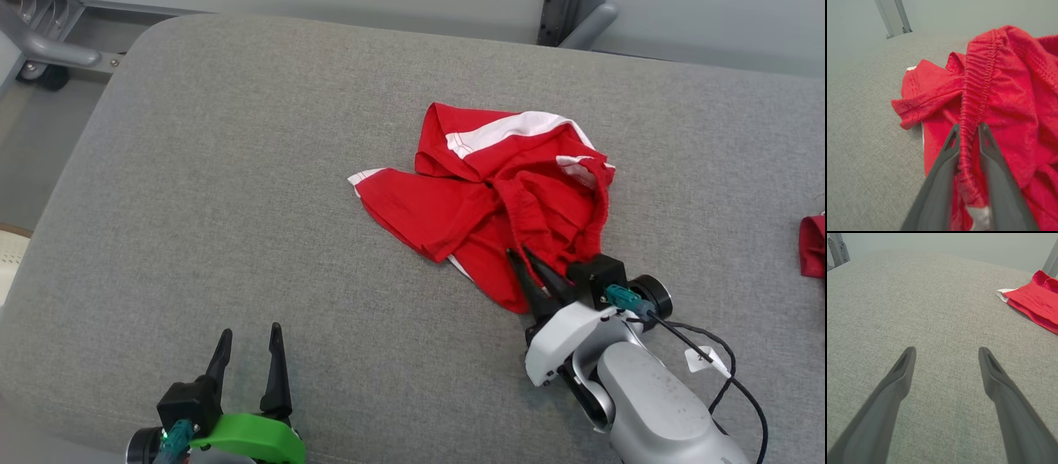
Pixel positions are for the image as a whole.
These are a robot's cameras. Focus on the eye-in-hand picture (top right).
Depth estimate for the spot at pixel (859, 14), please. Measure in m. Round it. approximately 0.83 m
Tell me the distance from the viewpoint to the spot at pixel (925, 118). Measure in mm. approximately 160 mm
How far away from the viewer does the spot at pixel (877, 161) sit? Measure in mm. approximately 162 mm
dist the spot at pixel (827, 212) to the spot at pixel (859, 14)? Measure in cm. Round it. approximately 96 cm
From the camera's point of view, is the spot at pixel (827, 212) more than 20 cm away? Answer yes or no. no
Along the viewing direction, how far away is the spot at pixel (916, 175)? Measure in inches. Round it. approximately 5 in
